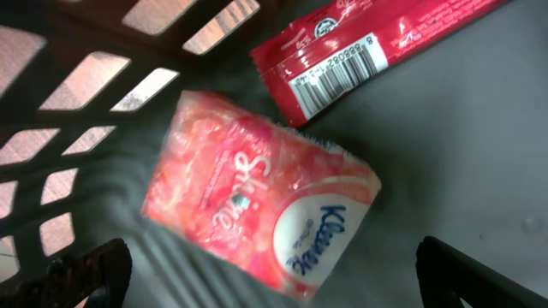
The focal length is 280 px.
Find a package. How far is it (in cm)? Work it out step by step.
Location: (263, 193)
Endpoints: (166, 140), (349, 241)
Size in the image = √((349 - 166)² + (241 - 140)²) = 209 px
Physical size ≈ 7.1 cm
Depth = focal length · physical size / size in the image = 280 · 7.1 / 209 = 9.5 cm
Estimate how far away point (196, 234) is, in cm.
10.2
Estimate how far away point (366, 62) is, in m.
0.091
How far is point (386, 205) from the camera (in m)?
0.111
